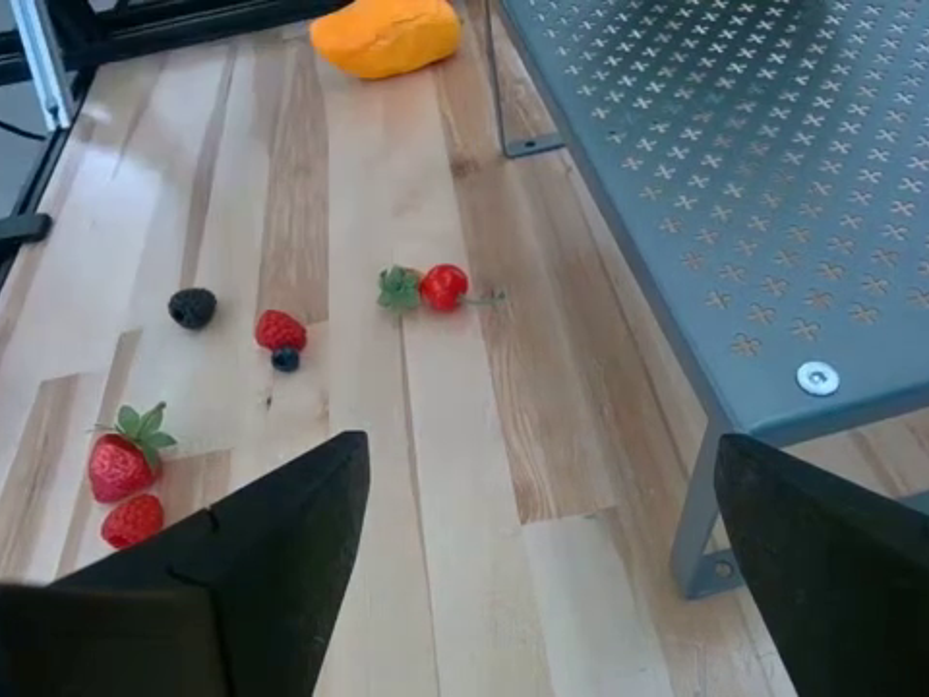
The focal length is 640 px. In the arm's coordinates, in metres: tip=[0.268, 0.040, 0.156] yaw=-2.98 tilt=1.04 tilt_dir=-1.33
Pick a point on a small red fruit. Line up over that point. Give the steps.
Small red fruit: at (124, 461)
Where the gripper would land: (579, 672)
Offset right in the picture ≈ -0.205 m
Offset up in the picture ≈ 0.092 m
Picture right, in the arm's axes = (cos(yaw), sin(yaw)) = (cos(-2.98), sin(-2.98)) = (-0.987, -0.161)
Picture up, in the arm's axes = (-sin(yaw), cos(yaw)) = (0.161, -0.987)
Move = offset right × picture right + offset up × picture up = -0.205 × (-0.987, -0.161) + 0.092 × (0.161, -0.987) = (0.217, -0.058) m
New position = tip + move = (0.268, 0.040) + (0.217, -0.058) = (0.485, -0.018) m
Distance to move = √(0.217² + (-0.058)²) = 0.225 m
Already lined up (within 0.02 m)? 0.225 ≥ 0.02, so no
